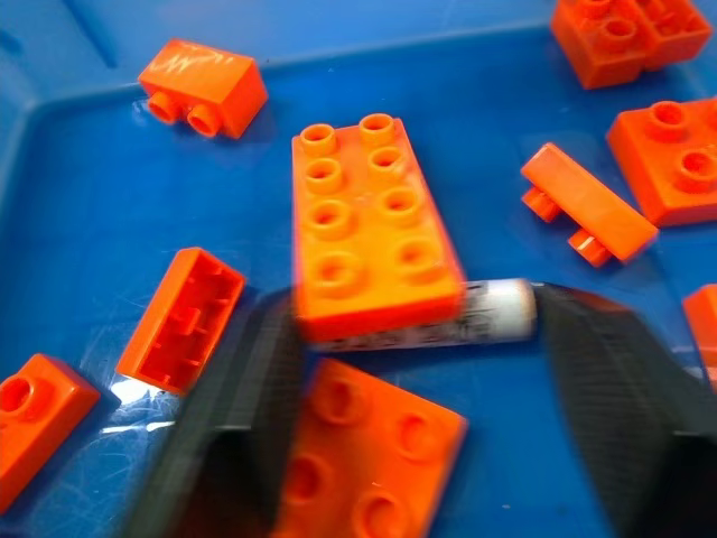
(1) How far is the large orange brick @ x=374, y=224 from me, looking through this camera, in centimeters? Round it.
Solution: 10 centimeters
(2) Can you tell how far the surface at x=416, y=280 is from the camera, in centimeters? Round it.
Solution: 9 centimeters
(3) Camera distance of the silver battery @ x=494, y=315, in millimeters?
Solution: 96 millimeters
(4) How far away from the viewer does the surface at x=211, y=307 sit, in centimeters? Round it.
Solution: 11 centimeters
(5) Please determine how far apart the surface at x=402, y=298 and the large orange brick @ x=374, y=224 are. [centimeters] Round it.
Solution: 2 centimeters
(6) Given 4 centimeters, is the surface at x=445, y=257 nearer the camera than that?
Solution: no
